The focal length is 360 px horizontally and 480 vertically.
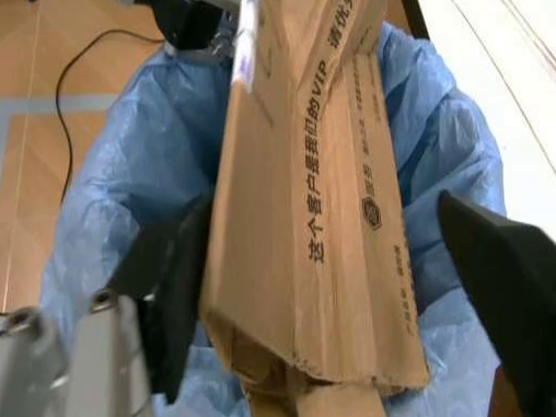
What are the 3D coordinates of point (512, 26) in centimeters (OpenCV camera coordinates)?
(29.1, -16.9, 42.1)

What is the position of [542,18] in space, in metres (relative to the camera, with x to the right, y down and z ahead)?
(0.339, -0.183, 0.433)

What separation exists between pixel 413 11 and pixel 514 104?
14.4 cm

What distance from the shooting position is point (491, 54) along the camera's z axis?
1.320ft

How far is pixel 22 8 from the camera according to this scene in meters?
1.211

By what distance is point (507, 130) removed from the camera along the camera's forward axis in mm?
372

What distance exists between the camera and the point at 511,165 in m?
0.361

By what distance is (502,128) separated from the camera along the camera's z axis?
374mm

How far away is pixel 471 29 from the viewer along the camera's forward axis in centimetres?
41.0

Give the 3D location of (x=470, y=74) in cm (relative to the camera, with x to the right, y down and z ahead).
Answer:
(21.8, -11.3, 38.8)

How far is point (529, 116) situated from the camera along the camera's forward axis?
0.382 metres

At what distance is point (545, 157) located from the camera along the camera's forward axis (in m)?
0.368

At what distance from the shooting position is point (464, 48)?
399 millimetres
